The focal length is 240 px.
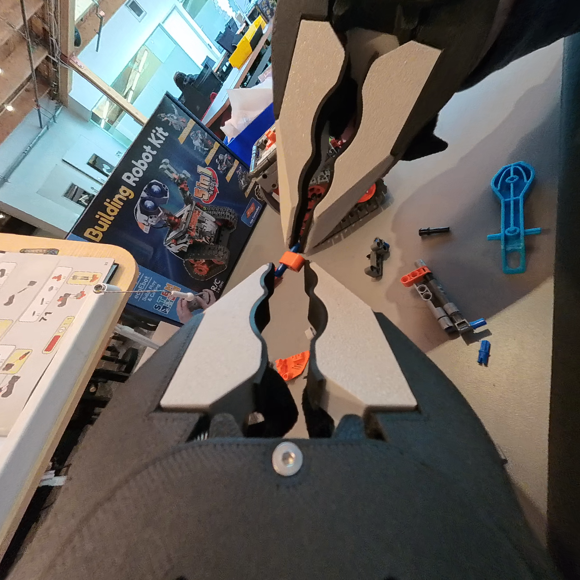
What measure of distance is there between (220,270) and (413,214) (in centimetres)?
32.7

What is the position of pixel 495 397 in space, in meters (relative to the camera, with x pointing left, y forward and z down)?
(-0.128, 0.151, 0.066)

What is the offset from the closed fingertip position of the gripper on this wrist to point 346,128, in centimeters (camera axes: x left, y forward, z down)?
(-3.6, 0.5, -8.9)

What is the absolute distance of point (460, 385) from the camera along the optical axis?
16.5 centimetres

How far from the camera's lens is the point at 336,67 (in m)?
0.11

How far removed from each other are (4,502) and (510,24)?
1.468 ft

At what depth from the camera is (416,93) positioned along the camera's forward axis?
0.342 feet

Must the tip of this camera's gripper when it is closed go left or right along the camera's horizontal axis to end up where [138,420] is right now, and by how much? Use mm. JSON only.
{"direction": "left", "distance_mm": 37}

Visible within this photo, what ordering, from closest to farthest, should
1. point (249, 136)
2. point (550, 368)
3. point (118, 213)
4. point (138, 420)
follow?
point (138, 420) < point (550, 368) < point (118, 213) < point (249, 136)

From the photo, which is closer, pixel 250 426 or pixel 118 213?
pixel 250 426

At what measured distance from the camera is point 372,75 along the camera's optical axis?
10.7 cm

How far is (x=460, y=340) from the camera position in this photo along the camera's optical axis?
177 mm

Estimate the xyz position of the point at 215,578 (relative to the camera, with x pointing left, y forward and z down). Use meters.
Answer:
(0.011, 0.036, 0.043)

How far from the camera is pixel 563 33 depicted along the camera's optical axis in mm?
157

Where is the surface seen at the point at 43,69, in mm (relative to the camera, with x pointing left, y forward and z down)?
(4790, 4732, -4297)

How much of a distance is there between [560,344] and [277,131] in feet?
0.63

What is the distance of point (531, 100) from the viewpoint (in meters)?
0.22

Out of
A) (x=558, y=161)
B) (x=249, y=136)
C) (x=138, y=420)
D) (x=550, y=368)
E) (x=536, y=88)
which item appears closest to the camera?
(x=138, y=420)

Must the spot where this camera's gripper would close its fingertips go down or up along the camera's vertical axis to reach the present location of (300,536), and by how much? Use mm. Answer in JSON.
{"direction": "down", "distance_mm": 56}

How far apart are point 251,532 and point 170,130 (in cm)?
48.3

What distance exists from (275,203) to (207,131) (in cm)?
21.5

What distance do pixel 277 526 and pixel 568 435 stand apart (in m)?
0.16

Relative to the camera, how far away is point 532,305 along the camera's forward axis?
0.522 ft

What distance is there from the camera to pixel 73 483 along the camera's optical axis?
4.9 cm

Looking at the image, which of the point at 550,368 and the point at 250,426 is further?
the point at 250,426

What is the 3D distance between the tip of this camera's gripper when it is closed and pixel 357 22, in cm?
11.9

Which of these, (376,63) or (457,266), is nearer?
(376,63)
